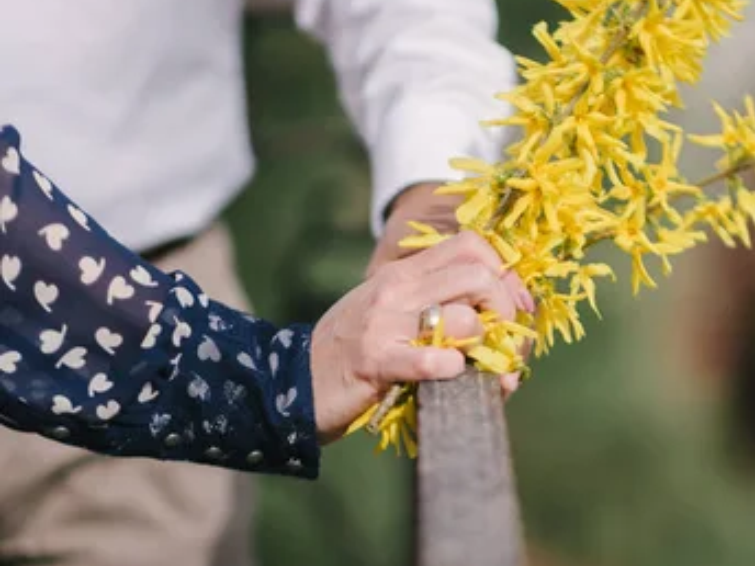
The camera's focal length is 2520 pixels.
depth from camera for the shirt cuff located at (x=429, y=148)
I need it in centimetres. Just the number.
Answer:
153.9
